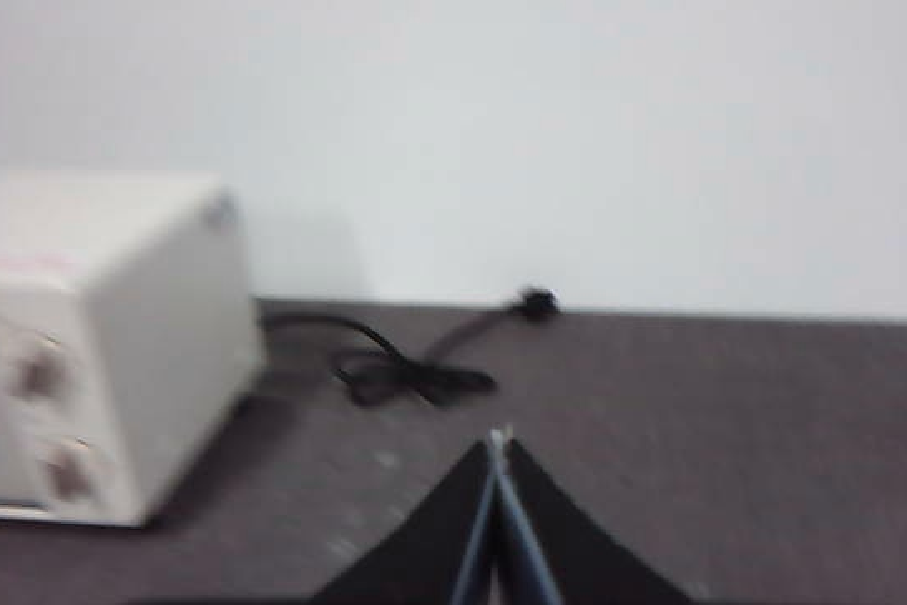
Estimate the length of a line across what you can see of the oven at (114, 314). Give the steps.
Real size: about 26.2 cm
Endpoints: (109, 525), (118, 173)
Apparent size = sqrt((118 - 109)^2 + (525 - 173)^2) = 352 px
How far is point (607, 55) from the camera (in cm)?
68.4
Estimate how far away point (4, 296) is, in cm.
41.1
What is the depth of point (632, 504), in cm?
54.0
